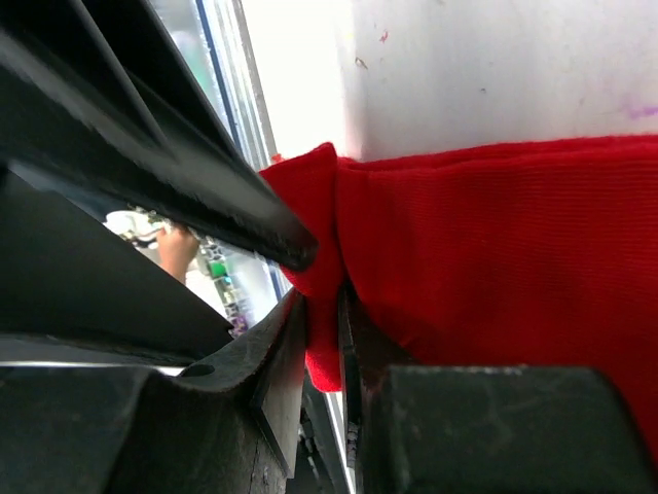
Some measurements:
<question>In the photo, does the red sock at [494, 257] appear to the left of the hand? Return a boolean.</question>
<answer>false</answer>
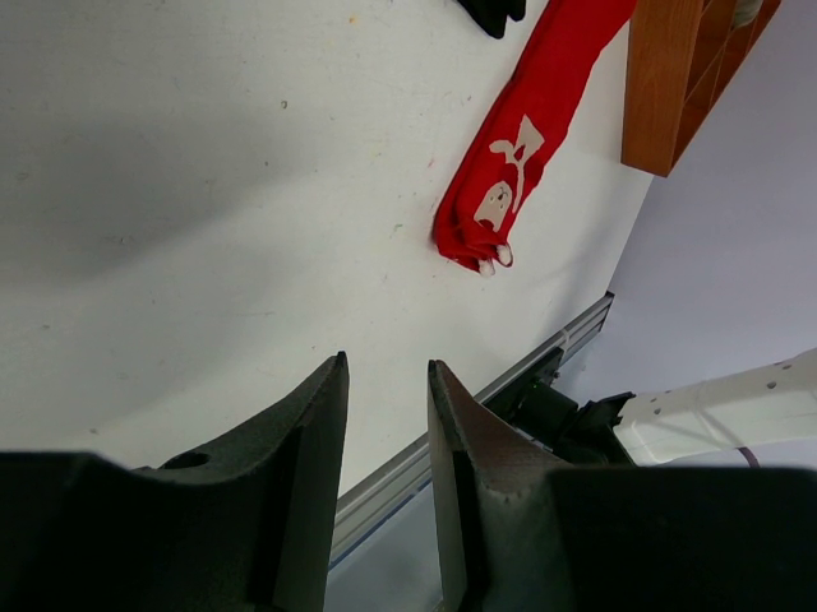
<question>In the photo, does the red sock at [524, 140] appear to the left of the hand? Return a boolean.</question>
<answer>false</answer>
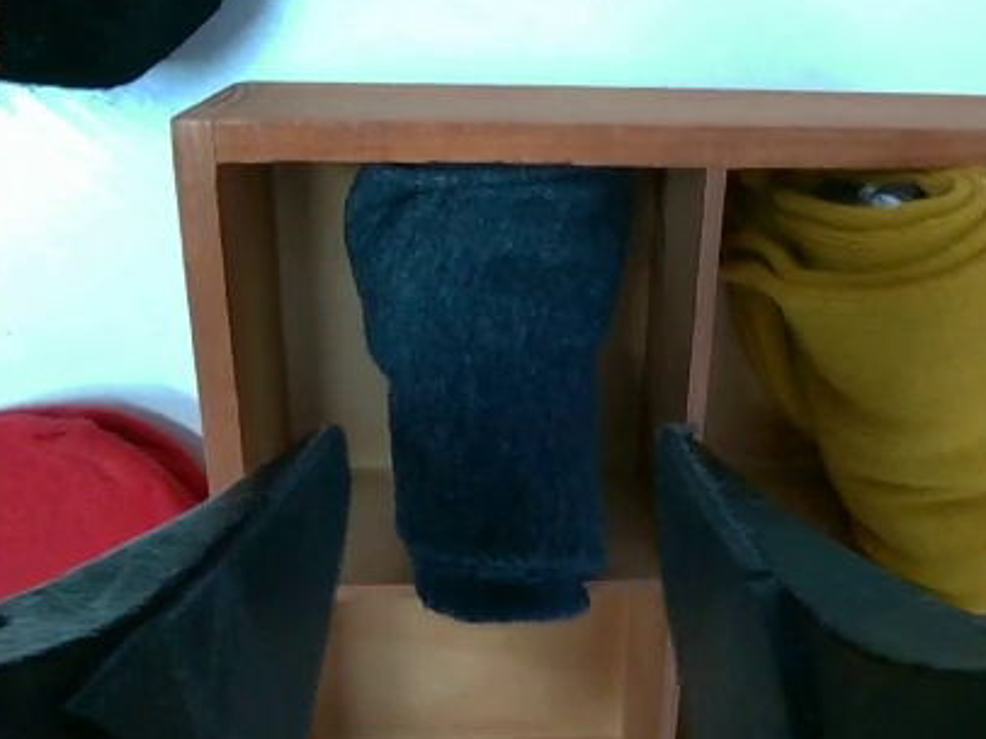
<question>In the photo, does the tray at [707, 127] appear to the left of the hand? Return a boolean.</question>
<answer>false</answer>
